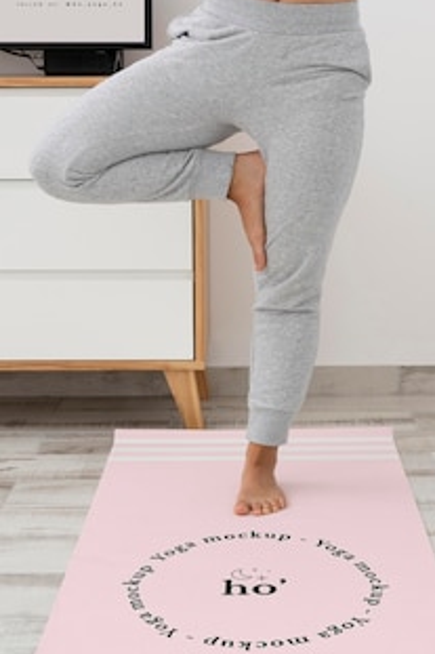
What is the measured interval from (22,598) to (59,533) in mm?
282

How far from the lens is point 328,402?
10.5ft

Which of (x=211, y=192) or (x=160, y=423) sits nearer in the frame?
(x=211, y=192)

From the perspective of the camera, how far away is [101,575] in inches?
83.5

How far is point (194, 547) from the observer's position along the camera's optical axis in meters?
2.22

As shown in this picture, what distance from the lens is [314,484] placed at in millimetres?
2532

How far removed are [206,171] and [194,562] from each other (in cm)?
65

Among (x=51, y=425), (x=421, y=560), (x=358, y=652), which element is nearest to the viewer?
(x=358, y=652)

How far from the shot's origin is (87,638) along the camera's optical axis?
1896 millimetres

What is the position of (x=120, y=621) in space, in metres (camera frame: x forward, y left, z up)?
(1.95, 0.14, -0.43)

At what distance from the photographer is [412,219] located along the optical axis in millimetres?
3224

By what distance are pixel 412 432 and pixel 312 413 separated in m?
0.28

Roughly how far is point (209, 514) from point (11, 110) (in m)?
1.02

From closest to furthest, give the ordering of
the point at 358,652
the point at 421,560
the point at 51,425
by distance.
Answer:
the point at 358,652 → the point at 421,560 → the point at 51,425

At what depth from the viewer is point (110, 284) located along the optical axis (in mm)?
2891

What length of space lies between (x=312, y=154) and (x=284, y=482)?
27.2 inches

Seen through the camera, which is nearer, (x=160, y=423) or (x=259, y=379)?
(x=259, y=379)

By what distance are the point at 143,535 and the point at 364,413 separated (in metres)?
0.96

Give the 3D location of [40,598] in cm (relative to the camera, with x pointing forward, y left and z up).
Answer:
(206, 27, -42)

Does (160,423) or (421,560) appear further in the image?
(160,423)

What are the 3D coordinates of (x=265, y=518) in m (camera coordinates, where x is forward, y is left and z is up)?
(2.36, -0.09, -0.34)

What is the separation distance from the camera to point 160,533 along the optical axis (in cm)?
229

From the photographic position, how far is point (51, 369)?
9.56ft
